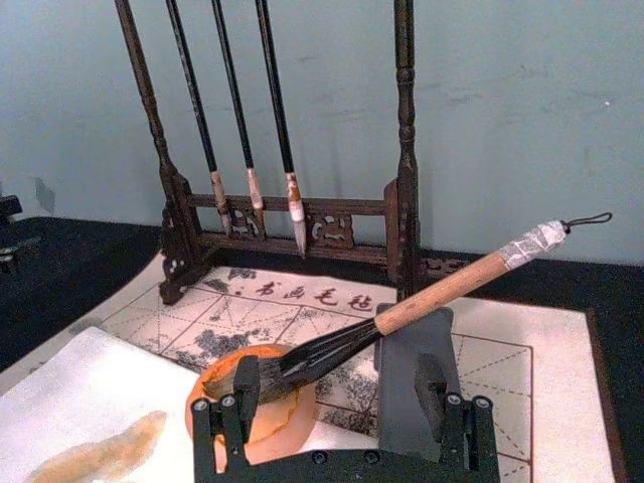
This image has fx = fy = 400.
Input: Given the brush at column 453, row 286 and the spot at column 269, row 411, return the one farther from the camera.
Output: Looks like the spot at column 269, row 411.
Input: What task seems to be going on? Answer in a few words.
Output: Chinese calligraphy or brush painting
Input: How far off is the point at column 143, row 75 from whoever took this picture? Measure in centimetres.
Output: I'd estimate 37.0 centimeters.
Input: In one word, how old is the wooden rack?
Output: Unknown
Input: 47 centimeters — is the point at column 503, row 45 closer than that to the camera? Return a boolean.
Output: true
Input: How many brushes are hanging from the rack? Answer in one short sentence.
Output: Three brushes are hanging from the rack.
